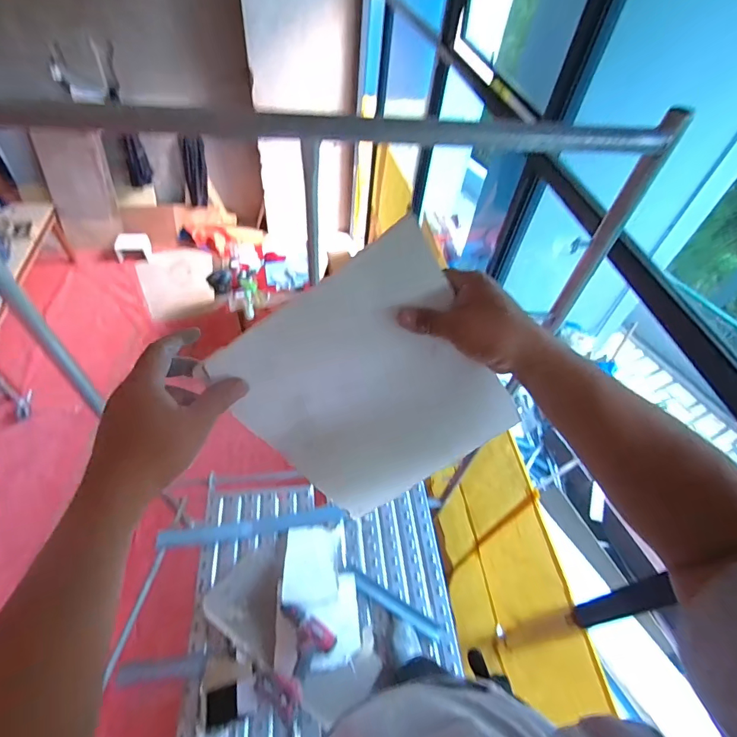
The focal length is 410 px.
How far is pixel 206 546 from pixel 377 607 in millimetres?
590

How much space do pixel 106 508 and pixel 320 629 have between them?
1.077 m

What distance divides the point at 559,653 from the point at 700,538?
180.7cm

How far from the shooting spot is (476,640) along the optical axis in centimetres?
235.5

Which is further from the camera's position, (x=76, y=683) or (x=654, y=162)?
(x=654, y=162)

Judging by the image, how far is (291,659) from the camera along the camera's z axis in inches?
43.96

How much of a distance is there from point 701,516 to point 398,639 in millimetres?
1143

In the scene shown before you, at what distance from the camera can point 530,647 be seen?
1847mm

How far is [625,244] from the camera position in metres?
1.234

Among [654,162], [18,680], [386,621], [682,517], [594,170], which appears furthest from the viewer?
[594,170]

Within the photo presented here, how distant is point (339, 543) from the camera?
1.383m

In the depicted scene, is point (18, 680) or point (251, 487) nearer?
point (18, 680)

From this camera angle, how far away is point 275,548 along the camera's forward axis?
136.5 centimetres

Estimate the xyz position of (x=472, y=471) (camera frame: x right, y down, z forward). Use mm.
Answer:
(593, 587, 2326)

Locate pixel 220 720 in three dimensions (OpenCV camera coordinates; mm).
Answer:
(-389, 926, 1073)

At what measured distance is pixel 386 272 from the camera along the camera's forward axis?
354mm

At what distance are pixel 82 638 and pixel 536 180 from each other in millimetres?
1945

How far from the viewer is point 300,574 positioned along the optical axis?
4.159 ft

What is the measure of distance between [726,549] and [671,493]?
0.048 metres

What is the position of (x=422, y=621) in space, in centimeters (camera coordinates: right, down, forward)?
(16.7, 78.8, 127.1)

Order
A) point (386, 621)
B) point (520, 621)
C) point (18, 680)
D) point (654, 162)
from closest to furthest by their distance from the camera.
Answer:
point (18, 680) → point (654, 162) → point (386, 621) → point (520, 621)

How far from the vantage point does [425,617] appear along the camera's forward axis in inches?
50.25
